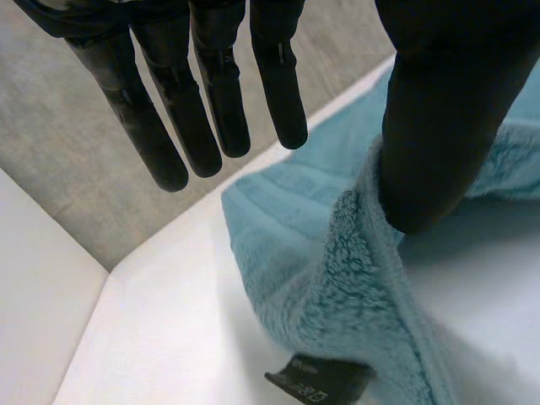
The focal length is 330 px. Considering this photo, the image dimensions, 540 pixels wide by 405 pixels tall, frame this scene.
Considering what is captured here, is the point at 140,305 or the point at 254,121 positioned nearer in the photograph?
the point at 140,305

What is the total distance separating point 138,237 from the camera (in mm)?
637

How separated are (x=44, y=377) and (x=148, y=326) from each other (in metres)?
0.124

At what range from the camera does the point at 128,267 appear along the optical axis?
56.9 cm

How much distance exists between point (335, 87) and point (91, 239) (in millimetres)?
559

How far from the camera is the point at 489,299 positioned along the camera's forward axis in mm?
149

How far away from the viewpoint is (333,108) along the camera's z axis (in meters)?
0.633

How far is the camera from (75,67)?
0.543m

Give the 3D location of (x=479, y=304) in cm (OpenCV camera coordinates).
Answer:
(9.6, 4.5, 15.0)

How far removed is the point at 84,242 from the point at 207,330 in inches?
17.66

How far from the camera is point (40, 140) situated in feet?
1.819

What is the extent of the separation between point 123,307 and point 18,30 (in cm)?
46.0

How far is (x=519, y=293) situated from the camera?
0.472 ft

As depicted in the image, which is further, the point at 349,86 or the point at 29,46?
the point at 349,86

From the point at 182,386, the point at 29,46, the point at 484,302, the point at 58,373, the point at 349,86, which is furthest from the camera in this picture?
the point at 349,86

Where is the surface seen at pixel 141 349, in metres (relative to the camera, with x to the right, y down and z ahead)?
(-0.123, 0.138, 0.313)

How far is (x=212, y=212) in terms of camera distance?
0.534 meters

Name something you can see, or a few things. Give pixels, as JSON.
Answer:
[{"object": "dark label", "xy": [321, 382]}]
